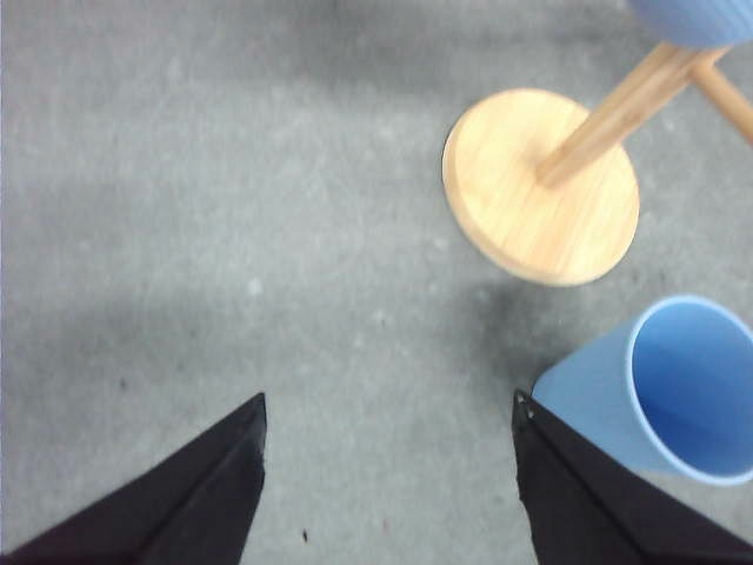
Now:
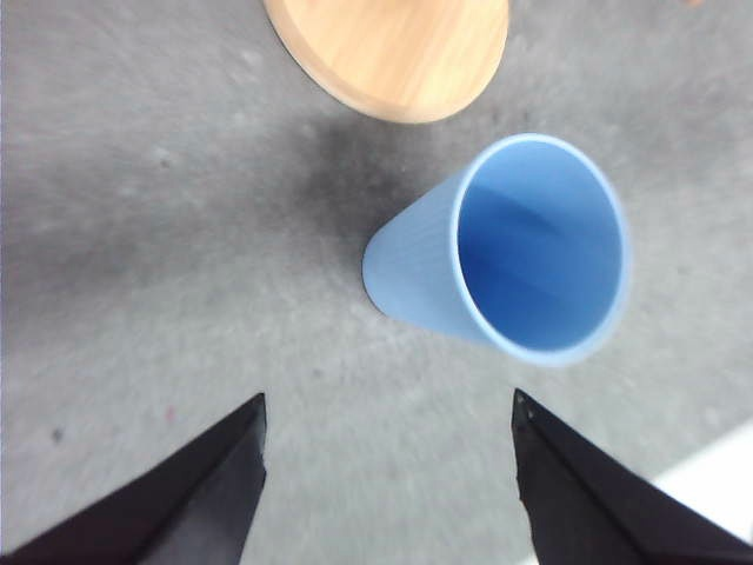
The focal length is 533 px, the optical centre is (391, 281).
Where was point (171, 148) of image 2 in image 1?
[387, 312]
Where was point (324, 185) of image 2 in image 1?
[497, 336]
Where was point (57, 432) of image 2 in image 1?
[305, 533]
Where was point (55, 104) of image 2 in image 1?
[315, 284]
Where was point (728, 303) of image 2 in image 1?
out of view
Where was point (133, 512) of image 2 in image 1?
on the gripper
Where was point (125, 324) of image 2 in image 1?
[354, 446]
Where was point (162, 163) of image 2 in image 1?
[382, 322]
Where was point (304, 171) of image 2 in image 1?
[481, 326]
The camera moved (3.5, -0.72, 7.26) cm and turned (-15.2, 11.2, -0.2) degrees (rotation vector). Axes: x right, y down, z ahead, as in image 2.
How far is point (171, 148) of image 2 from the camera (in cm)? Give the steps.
In image 1: (387, 312)
Lens distortion: small
With the camera's turn undone = (387, 312) rotated by (15.2, -11.2, 0.2) degrees = (280, 167)
Parallax in x = 280 - 171 = 109 px
Pixels from centre = 280 - 391 = -111 px
Depth = (focal length × move right - pixels from centre × move ahead) / parallax = (533 × 3.5 - (-111) × 7.26) / 109 = (1865.5 - (-805.86)) / 109 = 2671.36 / 109 = 24.5 cm
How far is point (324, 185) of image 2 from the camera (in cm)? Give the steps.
In image 1: (497, 336)
Lens distortion: small
With the camera's turn undone = (497, 336) rotated by (15.2, -11.2, 0.2) degrees = (391, 194)
Parallax in x = 391 - 324 = 67 px
Pixels from centre = 391 - 391 = 0 px
Depth = (focal length × move right - pixels from centre × move ahead) / parallax = (533 × 3.5 - 0 × 7.26) / 67 = (1865.5 - 0) / 67 = 1865.5 / 67 = 27.8 cm
